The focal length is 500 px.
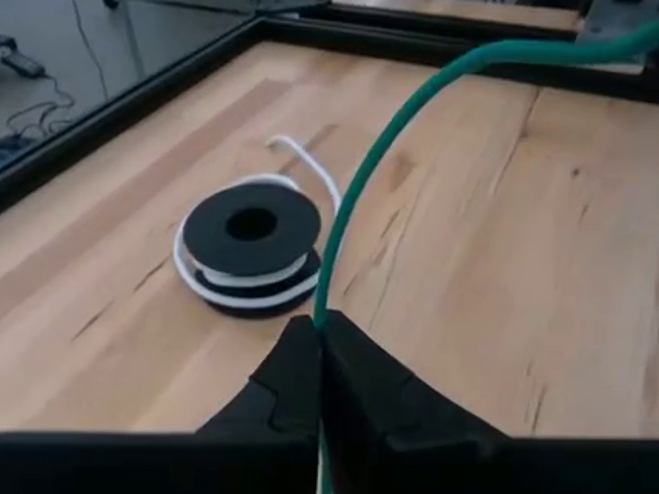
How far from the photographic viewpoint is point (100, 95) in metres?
2.07

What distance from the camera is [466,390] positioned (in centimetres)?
21.7

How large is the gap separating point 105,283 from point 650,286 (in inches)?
10.99

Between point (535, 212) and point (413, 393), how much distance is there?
0.849ft

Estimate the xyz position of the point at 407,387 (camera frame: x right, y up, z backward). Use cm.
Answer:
(1.1, -2.0, -7.2)

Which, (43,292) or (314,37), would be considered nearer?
(43,292)

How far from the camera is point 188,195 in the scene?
0.32 m

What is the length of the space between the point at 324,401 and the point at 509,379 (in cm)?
15.7

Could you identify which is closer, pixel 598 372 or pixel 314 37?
pixel 598 372

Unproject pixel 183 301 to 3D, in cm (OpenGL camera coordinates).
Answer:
(-7.6, -2.8, -25.0)

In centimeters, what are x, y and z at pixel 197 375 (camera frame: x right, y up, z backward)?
(-6.0, -5.8, -21.9)

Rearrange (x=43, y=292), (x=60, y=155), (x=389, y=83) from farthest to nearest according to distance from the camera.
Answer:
(x=389, y=83) → (x=60, y=155) → (x=43, y=292)

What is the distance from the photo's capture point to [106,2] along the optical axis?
2974 millimetres

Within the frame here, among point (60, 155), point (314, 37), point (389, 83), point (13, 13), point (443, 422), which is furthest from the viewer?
point (13, 13)

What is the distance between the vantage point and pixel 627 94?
398 mm

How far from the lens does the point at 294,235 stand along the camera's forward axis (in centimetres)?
23.8

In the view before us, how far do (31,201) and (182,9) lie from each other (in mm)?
2973

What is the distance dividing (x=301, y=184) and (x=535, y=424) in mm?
191

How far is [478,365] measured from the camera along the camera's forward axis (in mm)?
226

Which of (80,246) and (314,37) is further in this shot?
(314,37)

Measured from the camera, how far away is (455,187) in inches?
12.65

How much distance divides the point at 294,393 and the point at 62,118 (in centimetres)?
221.2

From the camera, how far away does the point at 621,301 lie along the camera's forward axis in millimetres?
254
